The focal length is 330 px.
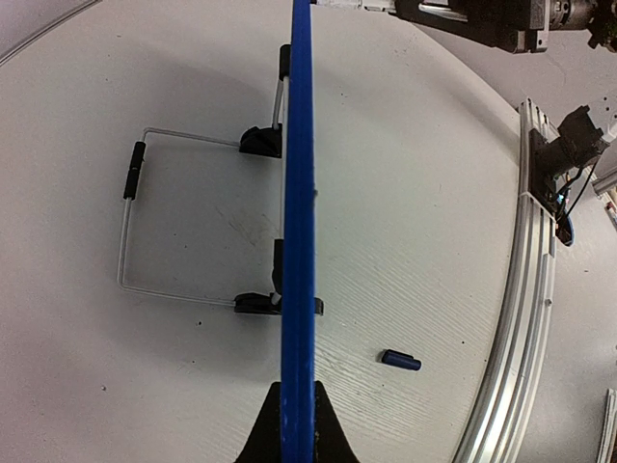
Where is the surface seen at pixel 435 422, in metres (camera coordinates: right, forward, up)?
(0.138, 0.275, -0.201)

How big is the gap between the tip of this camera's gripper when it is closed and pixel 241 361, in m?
0.172

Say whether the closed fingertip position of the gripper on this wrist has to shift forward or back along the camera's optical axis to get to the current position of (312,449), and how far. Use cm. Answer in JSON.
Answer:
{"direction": "back", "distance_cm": 3.6}

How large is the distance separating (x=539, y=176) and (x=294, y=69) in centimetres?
58.3

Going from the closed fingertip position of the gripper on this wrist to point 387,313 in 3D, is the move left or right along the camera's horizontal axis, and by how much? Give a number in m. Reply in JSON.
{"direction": "right", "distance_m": 0.084}

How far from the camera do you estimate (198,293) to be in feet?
0.845

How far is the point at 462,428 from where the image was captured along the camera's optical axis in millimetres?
280

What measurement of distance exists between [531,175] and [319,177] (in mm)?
405

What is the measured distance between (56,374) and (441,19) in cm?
38.9

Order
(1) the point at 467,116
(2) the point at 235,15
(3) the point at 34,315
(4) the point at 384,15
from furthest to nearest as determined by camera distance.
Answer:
(4) the point at 384,15 → (1) the point at 467,116 → (2) the point at 235,15 → (3) the point at 34,315

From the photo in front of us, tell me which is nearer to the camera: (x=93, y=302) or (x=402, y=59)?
(x=93, y=302)

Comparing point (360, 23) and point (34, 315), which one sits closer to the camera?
point (34, 315)

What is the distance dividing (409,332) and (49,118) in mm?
436

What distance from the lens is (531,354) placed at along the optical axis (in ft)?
1.093

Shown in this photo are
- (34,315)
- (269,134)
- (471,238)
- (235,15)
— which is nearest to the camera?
(34,315)

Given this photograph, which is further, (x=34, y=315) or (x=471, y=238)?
(x=471, y=238)

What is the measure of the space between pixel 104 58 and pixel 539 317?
0.657 meters

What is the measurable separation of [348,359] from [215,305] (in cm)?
12.6

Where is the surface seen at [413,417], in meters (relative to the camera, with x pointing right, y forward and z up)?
(0.110, 0.270, -0.187)

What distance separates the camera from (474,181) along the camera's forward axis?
425mm

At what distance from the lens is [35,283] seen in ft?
0.695

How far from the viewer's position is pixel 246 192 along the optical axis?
0.306m

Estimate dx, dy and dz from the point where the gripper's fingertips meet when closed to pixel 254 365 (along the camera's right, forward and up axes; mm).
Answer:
(-38, 156, -62)

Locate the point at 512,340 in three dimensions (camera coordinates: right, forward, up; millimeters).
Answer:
(264, 333, -142)

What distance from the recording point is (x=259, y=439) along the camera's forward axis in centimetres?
6.2

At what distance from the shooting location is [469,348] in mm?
319

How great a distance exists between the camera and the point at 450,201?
1.284 feet
